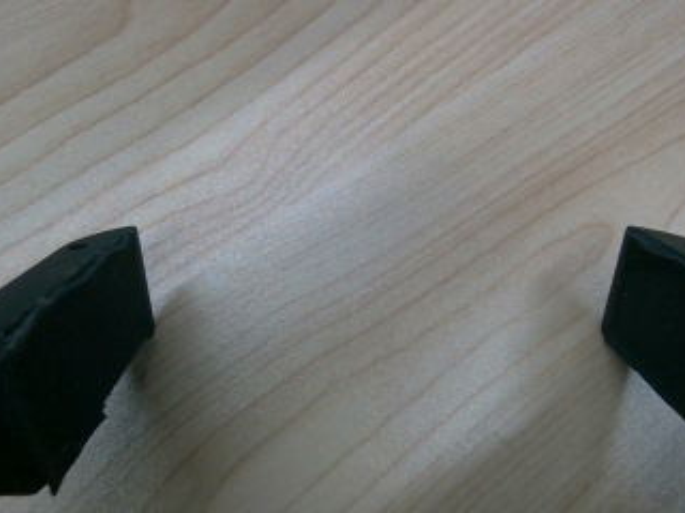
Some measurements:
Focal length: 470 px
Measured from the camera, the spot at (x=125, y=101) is 119 millimetres away.
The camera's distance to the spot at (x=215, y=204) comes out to 108 millimetres.
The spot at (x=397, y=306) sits 99 millimetres from the camera.
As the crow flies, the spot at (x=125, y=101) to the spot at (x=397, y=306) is 86 millimetres.
